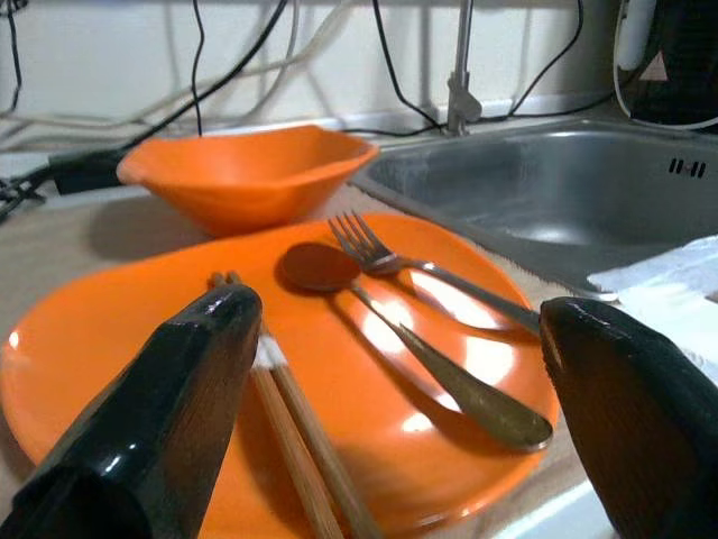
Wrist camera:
| the surface at (298, 320) z-depth | 22.1 cm. |
| additional distance the surface at (344, 281) beyond the surface at (368, 355) | 5.7 cm. |
| closest to lens, the surface at (185, 109) or the surface at (530, 463) | The surface at (530, 463). |
| the surface at (463, 408) camera depth | 15.6 cm. |
| viewer distance to the surface at (615, 299) | 23.4 cm. |
| 3D dist the surface at (298, 320) to the surface at (530, 463) | 12.3 cm. |
| direct distance the surface at (368, 355)–the surface at (463, 408) | 5.0 cm. |
